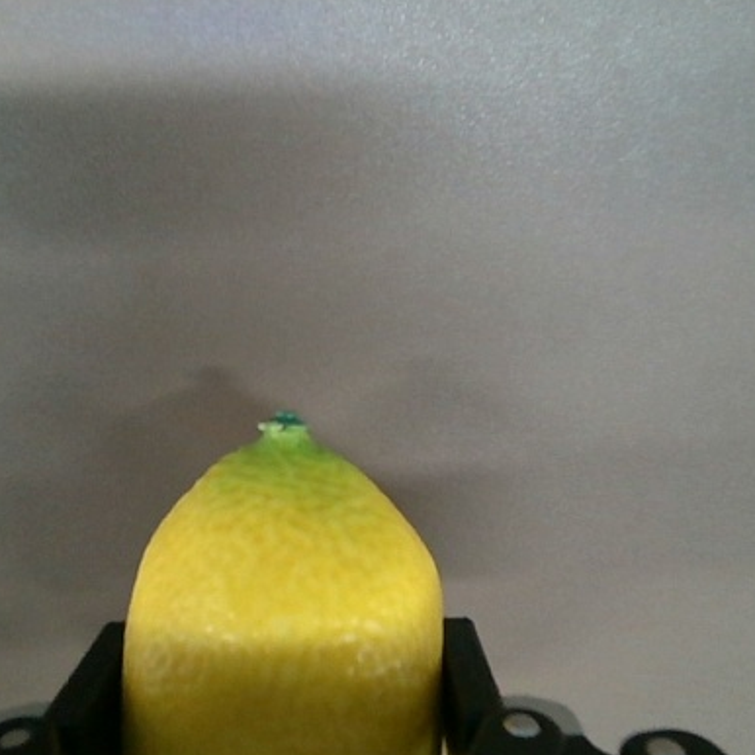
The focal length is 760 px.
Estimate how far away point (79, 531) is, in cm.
18.3
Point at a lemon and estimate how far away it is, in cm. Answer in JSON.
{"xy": [280, 673], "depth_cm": 11.8}
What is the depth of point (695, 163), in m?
0.160
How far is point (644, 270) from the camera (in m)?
0.167
